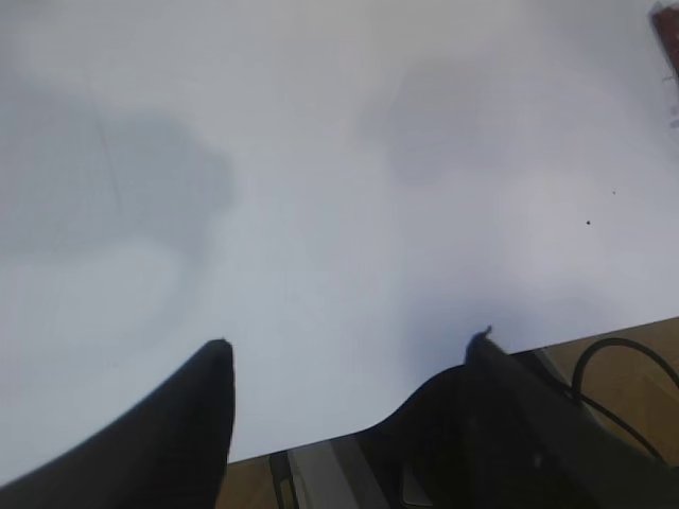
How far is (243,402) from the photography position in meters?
0.29

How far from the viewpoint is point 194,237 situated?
0.912 feet

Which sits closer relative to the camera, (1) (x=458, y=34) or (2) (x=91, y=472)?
(2) (x=91, y=472)

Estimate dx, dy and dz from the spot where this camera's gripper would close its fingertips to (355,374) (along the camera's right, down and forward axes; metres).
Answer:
(0.007, 0.048, 0.182)

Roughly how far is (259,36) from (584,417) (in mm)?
246

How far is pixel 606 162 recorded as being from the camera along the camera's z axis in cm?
32.0

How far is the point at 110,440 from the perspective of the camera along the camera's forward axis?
7.8 centimetres

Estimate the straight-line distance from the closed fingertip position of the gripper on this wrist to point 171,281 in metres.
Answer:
0.18

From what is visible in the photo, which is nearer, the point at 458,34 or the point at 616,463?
the point at 616,463

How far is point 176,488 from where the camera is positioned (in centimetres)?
8.4

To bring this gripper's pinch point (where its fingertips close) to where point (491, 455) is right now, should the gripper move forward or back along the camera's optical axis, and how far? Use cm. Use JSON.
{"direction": "back", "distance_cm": 1.9}

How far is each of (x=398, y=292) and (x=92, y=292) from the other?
0.16 meters

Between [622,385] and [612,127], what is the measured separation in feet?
3.34

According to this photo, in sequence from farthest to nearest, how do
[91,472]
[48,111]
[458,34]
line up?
[458,34], [48,111], [91,472]

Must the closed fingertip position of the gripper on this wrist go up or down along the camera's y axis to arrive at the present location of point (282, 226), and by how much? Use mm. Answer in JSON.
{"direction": "up", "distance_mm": 38}

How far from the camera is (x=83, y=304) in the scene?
271mm

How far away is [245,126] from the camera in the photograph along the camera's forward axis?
0.28 meters

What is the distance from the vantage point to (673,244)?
0.33 m

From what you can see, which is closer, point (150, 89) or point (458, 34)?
point (150, 89)

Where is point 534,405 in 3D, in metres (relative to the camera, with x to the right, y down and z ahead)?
(0.033, 0.028, 0.088)

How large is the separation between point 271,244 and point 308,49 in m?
0.11

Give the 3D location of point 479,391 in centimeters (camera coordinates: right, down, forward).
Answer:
(2.9, 3.2, 10.8)

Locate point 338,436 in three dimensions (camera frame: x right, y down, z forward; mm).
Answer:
(0, 116, 304)

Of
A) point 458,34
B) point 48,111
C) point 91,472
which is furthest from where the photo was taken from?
point 458,34

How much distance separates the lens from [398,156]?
0.968 feet

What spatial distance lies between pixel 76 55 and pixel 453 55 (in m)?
0.20

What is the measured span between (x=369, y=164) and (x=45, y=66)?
0.557ft
